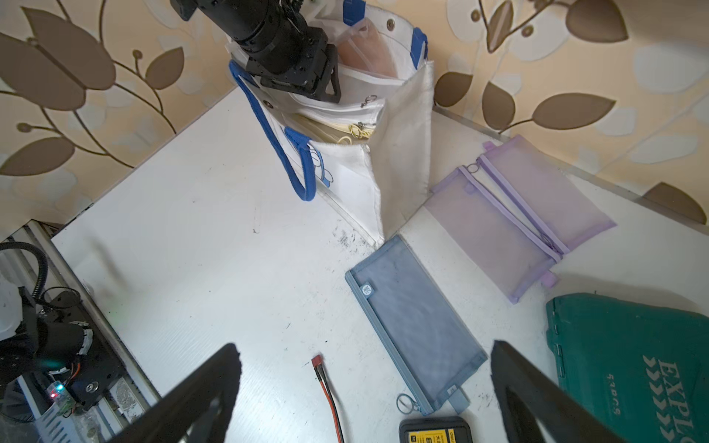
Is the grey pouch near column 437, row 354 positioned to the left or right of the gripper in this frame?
From what I can see, right.
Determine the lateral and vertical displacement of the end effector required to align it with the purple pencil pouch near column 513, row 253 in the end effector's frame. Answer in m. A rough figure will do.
Shift 0.26 m right and 0.15 m down.
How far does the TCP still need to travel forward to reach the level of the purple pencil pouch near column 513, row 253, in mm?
Roughly 296 mm ahead of the tips.
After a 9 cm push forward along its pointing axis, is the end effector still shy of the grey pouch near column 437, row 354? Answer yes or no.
yes
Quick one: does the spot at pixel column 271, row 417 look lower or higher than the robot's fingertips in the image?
In the image, the spot at pixel column 271, row 417 appears lower than the robot's fingertips.
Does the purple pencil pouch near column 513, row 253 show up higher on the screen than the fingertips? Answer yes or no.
Yes.
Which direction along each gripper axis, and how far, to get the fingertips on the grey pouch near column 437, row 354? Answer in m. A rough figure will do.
You'd move 0.11 m right, 0.25 m down and 0.19 m forward.
